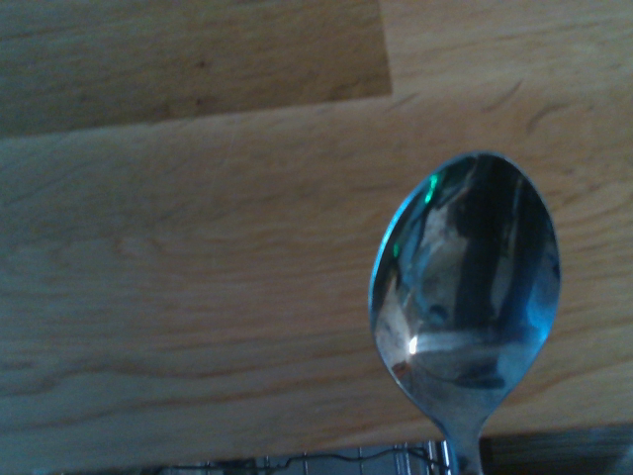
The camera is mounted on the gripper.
| the spot at pixel (82,397) range from camera | 243 mm. |
| point-to-point distance the spot at pixel (140,262)–the spot at pixel (596,299) | 182 mm. |
| the spot at pixel (187,360) z distance from camera | 242 mm. |
| straight-line distance the spot at pixel (82,314) to the spot at pixel (564,365) | 192 mm. |
| the spot at pixel (82,397) to the spot at pixel (187,360) dist | 44 mm. |
| the spot at pixel (140,262) depth (from camera) | 249 mm. |
| the spot at pixel (564,365) distance to camera | 232 mm. |
